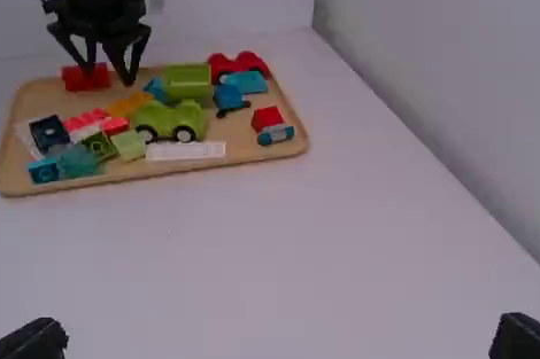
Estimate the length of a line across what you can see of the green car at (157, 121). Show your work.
Actual size ≈ 9.4 cm
Opposite edges: (131, 123), (207, 120)
Size in the image = sqrt((207 - 131)^2 + (123 - 120)^2) = 76 px
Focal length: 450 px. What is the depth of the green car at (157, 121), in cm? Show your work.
Distance = focal length * actual size / size in the image = 450 * 9.4 / 76 = 55.7 cm
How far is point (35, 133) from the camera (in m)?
0.502
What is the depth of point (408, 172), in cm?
55.5
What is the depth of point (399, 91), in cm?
68.3
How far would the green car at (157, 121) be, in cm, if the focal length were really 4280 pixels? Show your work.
Distance = focal length * actual size / size in the image = 4280 * 9.4 / 76 = 529.4 cm
